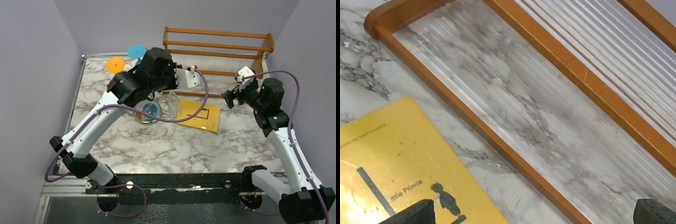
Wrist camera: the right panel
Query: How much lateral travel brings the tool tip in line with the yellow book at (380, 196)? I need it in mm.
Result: About 167 millimeters left.
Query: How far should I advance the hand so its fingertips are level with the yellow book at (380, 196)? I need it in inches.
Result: It's 4.8 inches.
